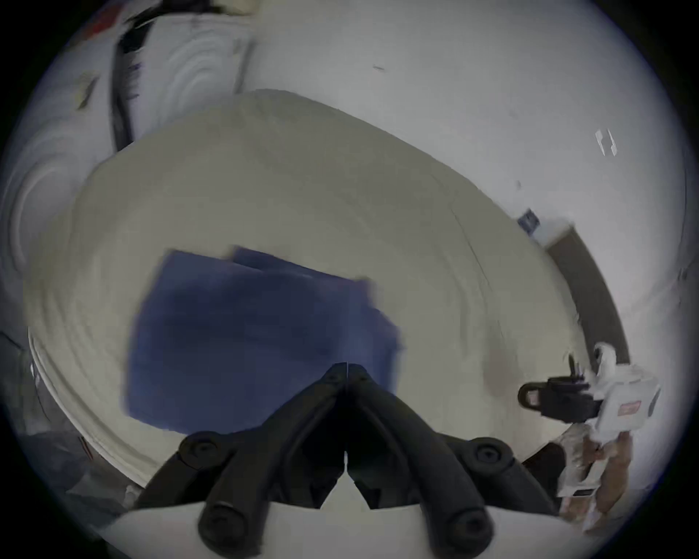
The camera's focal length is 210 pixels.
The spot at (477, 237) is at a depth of 50.4 cm.
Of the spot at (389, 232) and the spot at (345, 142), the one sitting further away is the spot at (345, 142).
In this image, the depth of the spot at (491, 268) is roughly 45.0 cm.
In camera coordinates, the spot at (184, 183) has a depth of 23.0 cm.
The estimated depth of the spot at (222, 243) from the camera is 21.5 cm.
